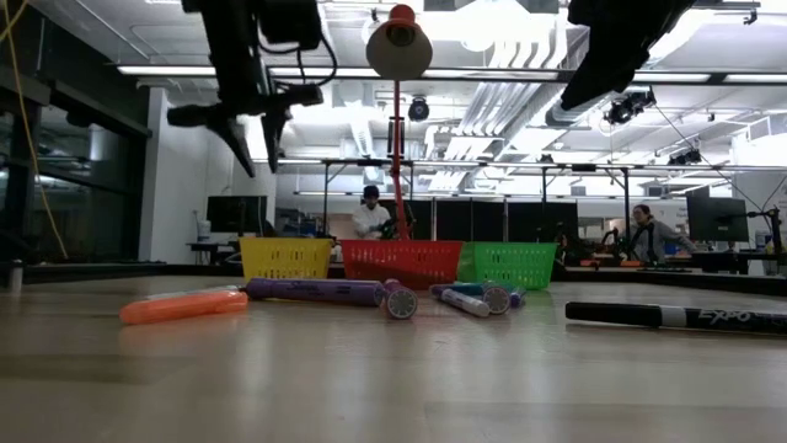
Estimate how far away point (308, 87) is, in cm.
46.2
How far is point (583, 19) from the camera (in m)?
0.49
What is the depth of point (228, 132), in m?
0.47
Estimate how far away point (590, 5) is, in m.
0.46
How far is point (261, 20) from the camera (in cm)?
47.8
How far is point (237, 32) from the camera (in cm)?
45.7
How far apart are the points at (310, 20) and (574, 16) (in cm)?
32.5
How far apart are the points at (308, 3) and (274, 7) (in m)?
0.04
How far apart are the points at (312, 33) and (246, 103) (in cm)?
12.2
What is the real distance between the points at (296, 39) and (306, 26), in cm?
2.4
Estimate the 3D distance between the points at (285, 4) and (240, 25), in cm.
5.9
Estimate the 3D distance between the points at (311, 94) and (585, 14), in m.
0.34
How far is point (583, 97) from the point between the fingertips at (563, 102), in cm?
2.9
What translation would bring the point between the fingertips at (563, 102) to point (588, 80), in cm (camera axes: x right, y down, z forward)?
1.4, -1.5, -3.4
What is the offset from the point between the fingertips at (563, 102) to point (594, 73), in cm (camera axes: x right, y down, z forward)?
1.9, -2.2, -3.8
